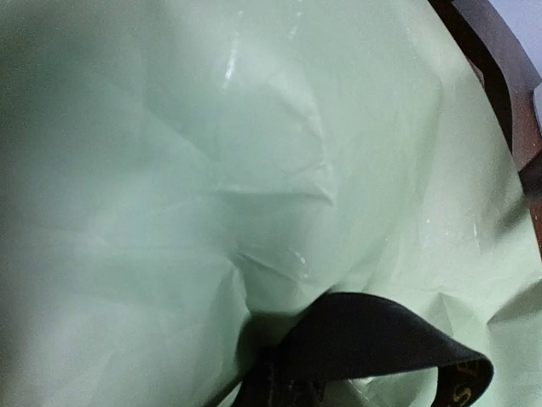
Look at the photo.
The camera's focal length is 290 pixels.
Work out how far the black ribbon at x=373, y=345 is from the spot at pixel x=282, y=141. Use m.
0.066
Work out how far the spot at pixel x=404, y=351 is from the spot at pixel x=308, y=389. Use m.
0.028
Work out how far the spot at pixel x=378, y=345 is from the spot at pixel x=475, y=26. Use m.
0.338
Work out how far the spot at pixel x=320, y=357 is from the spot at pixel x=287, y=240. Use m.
0.037
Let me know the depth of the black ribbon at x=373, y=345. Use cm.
6.9
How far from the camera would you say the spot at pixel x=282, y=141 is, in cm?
8.7
